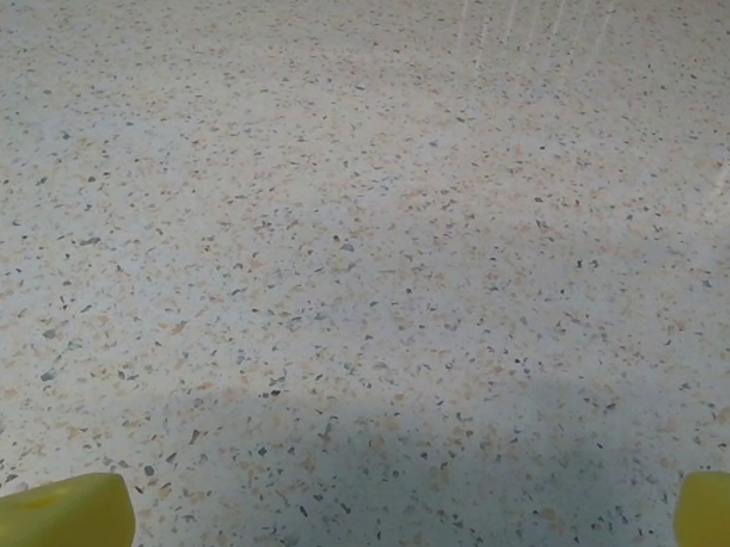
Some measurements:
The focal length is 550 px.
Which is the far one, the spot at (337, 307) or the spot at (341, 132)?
The spot at (341, 132)
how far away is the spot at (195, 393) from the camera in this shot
179 mm
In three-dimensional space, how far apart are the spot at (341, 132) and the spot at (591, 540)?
206 mm
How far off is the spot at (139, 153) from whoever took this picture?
259 mm
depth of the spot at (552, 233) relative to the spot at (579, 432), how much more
60 mm
